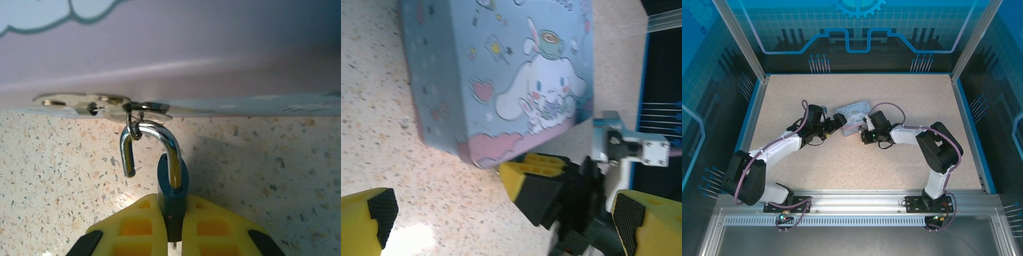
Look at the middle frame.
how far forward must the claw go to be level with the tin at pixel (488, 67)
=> 2.7 in
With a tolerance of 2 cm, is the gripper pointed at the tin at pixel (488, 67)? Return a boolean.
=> False
